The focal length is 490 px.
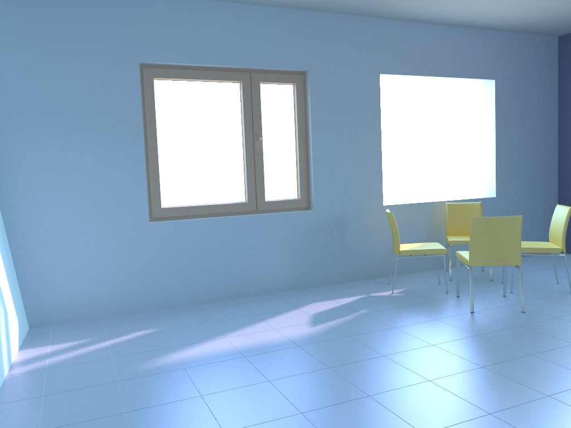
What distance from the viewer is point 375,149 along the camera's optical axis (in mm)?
4768

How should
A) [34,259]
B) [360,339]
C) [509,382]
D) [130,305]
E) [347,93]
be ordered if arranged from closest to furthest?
[509,382]
[360,339]
[34,259]
[130,305]
[347,93]

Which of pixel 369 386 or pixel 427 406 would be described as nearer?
pixel 427 406

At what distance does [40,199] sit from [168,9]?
1.77 metres

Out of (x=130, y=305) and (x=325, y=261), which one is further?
(x=325, y=261)

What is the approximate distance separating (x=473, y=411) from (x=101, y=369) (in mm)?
1961

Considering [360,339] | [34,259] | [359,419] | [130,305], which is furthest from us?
[130,305]

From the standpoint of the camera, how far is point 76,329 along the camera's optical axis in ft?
11.8

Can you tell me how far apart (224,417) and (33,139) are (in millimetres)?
2553

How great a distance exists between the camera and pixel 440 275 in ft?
16.0

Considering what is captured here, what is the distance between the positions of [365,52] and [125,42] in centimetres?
217

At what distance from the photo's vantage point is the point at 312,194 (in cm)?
454

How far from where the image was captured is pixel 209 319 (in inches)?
145

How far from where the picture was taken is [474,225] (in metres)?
3.53

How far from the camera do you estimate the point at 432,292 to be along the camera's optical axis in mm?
4220

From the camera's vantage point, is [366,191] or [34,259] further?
[366,191]

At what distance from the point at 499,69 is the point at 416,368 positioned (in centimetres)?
396

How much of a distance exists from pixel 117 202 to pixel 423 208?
296 centimetres

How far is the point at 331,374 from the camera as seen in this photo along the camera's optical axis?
2.58 metres

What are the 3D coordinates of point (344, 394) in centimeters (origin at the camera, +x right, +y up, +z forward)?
(28, -86, 234)

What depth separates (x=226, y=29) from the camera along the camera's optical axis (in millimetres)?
4114

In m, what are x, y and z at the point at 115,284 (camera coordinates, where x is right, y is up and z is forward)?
(-1.33, -0.55, 3.87)

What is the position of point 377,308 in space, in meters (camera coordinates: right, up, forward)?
(0.70, -0.73, 3.79)
